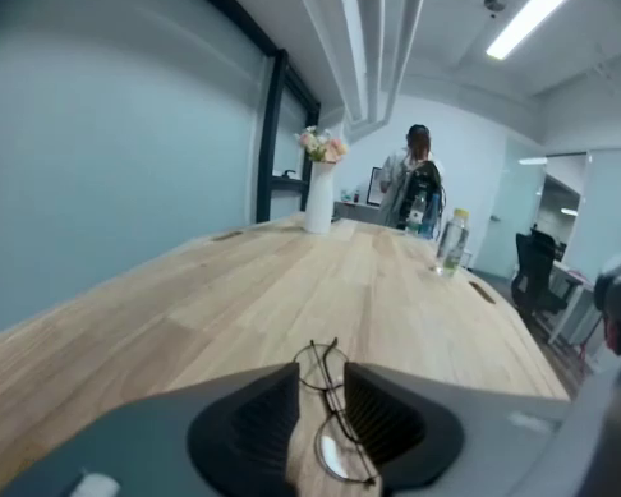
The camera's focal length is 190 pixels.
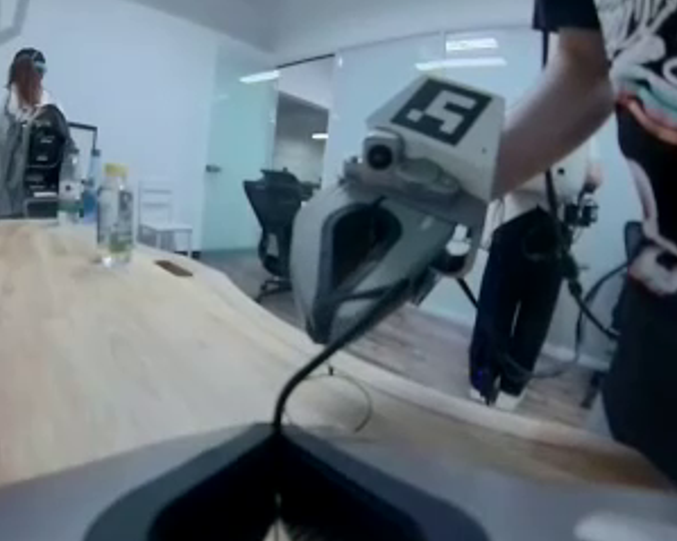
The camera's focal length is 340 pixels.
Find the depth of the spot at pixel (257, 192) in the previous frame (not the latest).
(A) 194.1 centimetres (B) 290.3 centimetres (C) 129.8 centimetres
C
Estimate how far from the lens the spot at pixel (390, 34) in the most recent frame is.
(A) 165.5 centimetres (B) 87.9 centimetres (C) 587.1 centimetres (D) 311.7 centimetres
D
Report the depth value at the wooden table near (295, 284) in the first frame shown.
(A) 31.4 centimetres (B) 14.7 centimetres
A
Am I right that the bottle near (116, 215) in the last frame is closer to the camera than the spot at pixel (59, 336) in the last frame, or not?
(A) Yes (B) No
B
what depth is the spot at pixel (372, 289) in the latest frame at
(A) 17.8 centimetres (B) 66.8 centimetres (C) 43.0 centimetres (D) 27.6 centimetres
A
